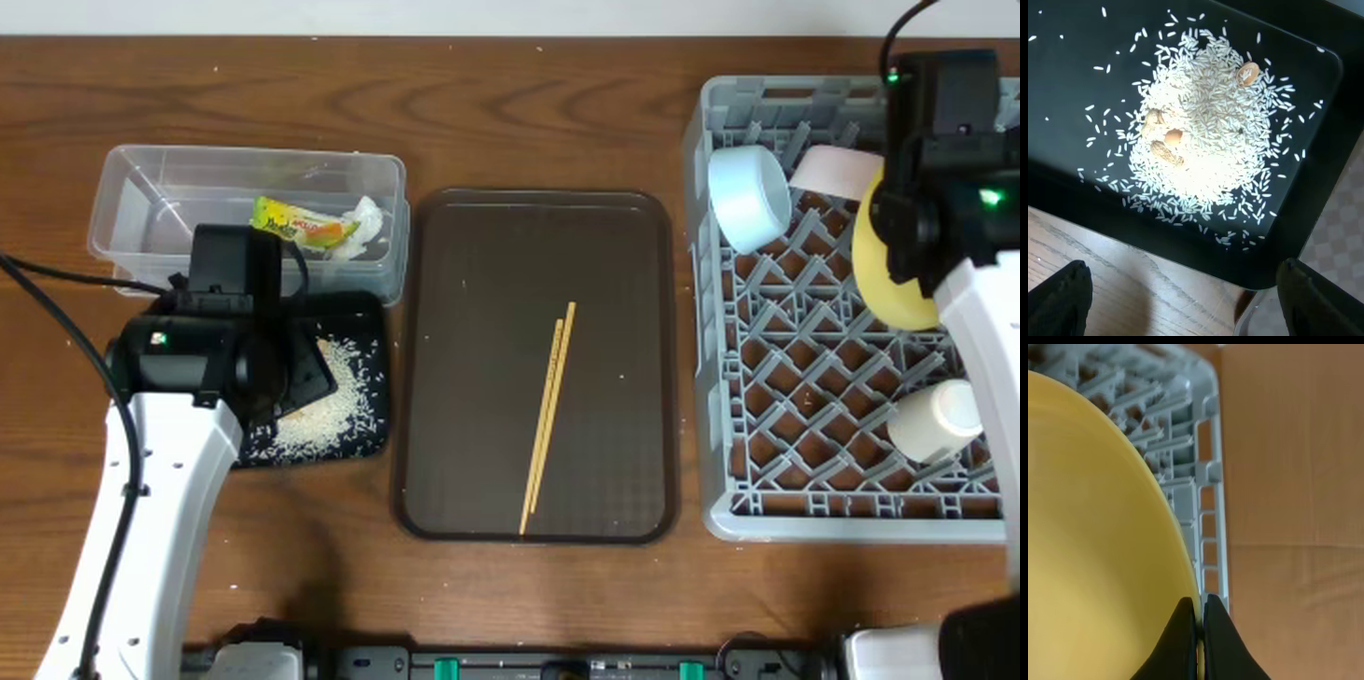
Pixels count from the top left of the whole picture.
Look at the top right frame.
From this vantage point, how far off is the spot at pixel column 1113, row 315? A rough figure will do. Say it as you would aloud. Twenty-six centimetres.
The spot at pixel column 1281, row 95 is how far from the camera? A rough figure will do. Say it as you would aloud. Twenty-three centimetres.
Camera distance of the spot at pixel column 1273, row 93? A rough figure will do. Say it as you would aloud. Twenty-two centimetres.
